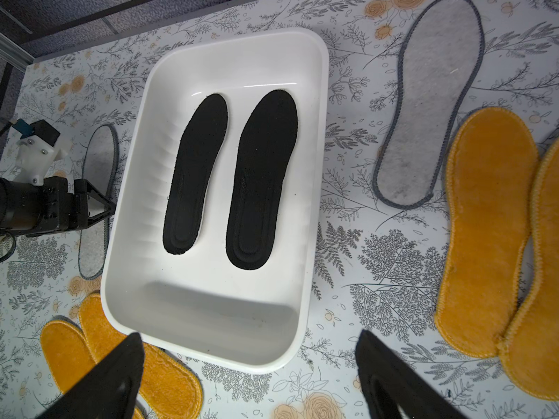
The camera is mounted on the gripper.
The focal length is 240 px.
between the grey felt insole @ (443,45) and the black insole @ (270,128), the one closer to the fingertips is the black insole.
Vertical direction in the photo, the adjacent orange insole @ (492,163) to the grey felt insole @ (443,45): up.
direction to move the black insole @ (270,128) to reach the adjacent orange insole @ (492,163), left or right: right
